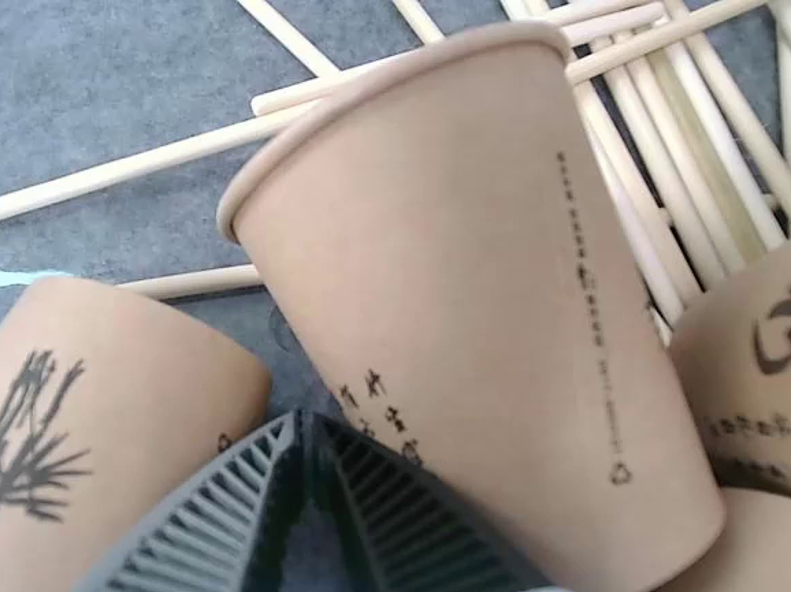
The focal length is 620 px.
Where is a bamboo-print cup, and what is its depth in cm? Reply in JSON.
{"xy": [41, 438], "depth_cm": 10.1}
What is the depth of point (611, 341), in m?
0.10
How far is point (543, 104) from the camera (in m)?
0.10
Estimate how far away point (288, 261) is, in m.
0.11
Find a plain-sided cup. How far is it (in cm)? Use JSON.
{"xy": [464, 302], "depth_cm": 9.7}
